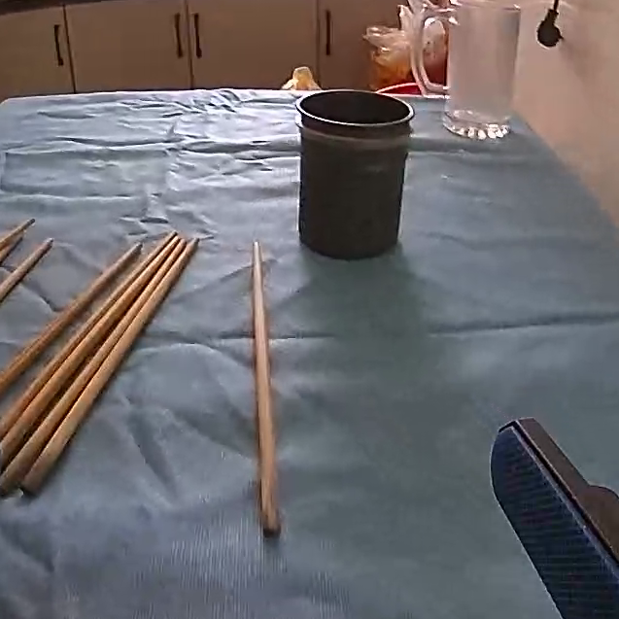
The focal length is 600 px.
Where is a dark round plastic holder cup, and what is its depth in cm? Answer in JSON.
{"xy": [352, 176], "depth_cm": 38.1}
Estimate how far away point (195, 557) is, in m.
0.216
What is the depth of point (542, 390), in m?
0.291
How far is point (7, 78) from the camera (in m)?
1.714
